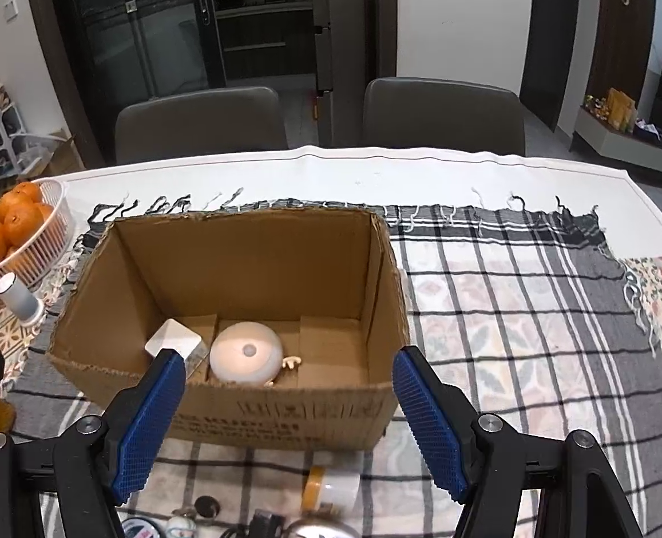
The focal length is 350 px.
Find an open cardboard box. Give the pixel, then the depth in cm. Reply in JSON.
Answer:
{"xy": [282, 404], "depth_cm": 18.3}

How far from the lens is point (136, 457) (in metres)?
0.066

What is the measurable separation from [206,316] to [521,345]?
13.85 inches

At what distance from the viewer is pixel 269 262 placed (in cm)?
30.5

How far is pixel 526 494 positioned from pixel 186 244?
0.390m

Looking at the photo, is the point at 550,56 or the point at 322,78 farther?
the point at 550,56

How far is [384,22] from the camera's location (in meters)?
1.091

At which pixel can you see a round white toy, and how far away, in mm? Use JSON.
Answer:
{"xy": [246, 356], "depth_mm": 309}

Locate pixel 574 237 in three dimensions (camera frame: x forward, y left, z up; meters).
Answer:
(0.466, -0.394, 0.046)

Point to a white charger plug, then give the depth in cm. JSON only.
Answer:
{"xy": [174, 339], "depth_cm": 31.6}

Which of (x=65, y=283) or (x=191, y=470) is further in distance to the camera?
(x=65, y=283)

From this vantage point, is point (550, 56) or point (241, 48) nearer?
point (550, 56)

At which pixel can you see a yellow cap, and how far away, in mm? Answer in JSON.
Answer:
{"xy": [313, 488], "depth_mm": 227}

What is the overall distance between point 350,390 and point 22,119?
6.791 feet

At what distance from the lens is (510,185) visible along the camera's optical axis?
56.1 centimetres

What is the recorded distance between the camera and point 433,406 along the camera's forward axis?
83 millimetres

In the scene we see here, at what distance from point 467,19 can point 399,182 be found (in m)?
1.071

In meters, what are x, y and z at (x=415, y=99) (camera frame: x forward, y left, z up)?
(0.640, -0.178, 0.336)

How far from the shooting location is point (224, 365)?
12.01 inches

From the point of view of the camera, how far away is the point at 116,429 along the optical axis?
0.066 metres

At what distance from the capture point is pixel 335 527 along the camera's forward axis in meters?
0.216

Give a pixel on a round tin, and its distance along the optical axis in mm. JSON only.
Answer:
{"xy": [141, 536], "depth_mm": 198}
